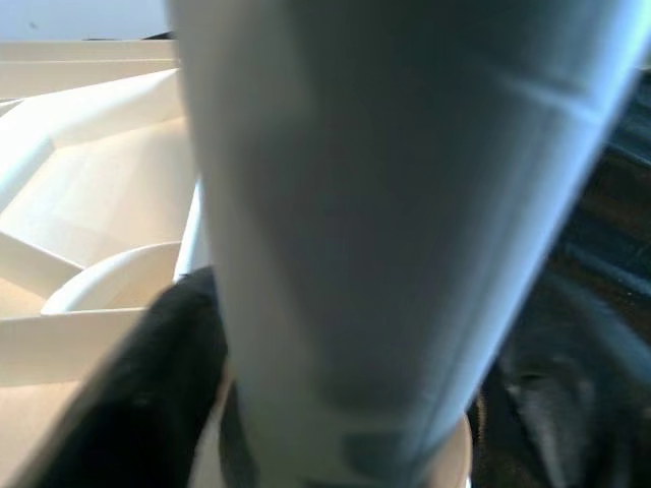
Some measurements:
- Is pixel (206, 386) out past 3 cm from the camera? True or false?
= true
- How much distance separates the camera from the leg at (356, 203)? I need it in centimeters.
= 5.3
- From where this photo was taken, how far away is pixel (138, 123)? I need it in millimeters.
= 293
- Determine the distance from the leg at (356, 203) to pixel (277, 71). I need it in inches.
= 0.7
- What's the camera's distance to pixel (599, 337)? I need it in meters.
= 0.061
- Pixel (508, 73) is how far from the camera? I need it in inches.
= 1.9
